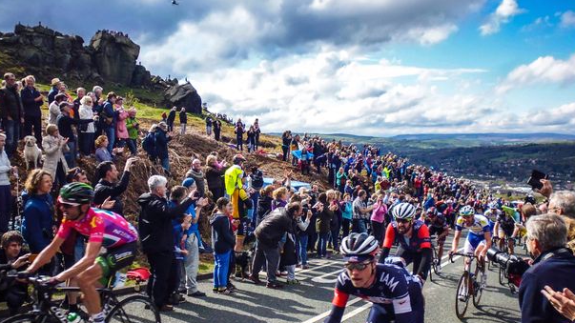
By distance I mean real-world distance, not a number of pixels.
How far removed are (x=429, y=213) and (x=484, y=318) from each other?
6.81 metres

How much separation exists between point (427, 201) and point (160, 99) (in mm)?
51863

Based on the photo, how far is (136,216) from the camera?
41.4ft

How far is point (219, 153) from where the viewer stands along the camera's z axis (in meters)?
21.9

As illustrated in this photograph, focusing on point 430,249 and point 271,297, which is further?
point 271,297

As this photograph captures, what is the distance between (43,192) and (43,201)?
14 cm

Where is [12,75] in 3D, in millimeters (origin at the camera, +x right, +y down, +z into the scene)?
(-7304, -2286, 10328)

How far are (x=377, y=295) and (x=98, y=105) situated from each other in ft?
40.5

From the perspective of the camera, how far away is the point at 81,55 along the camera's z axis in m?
64.9

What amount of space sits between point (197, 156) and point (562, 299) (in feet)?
57.9

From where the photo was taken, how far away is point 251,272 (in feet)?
32.4

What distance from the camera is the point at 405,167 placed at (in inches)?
1355

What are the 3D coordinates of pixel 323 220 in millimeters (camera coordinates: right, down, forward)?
(1246, 2022, 13277)

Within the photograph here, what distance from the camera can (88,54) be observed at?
66.1 meters

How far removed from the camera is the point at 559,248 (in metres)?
3.68

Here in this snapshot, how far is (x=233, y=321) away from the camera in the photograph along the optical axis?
6.87m

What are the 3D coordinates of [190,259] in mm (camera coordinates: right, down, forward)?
(-2071, 2092, 8338)

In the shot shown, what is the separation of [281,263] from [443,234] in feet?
18.5

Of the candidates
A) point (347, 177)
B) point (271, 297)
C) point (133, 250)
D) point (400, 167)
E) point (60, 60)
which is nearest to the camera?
point (133, 250)

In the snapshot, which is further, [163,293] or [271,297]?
[271,297]

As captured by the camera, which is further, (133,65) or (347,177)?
(133,65)

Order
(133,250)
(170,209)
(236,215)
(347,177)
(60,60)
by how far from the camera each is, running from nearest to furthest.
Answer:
(133,250), (170,209), (236,215), (347,177), (60,60)

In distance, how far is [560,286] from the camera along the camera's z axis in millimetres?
3397
